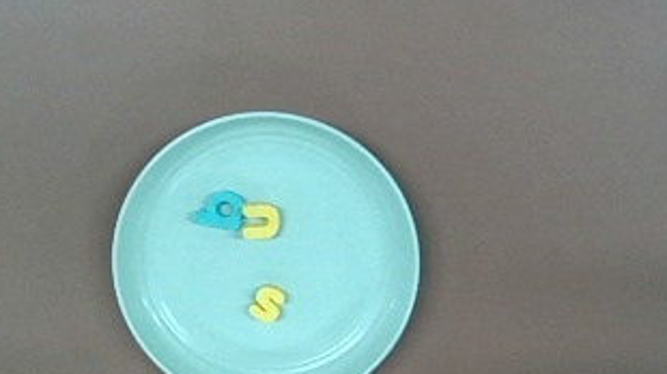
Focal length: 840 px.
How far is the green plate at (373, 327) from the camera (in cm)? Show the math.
Actual span: about 20.0 cm
Edge pixels: (112, 262), (420, 262)
Apparent span = 420 - 112 = 308 px
Depth = focal length * actual span / apparent span = 840 * 20.0 / 308 = 54.5 cm
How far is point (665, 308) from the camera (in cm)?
57.4
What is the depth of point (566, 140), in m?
0.551
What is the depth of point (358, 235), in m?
0.554
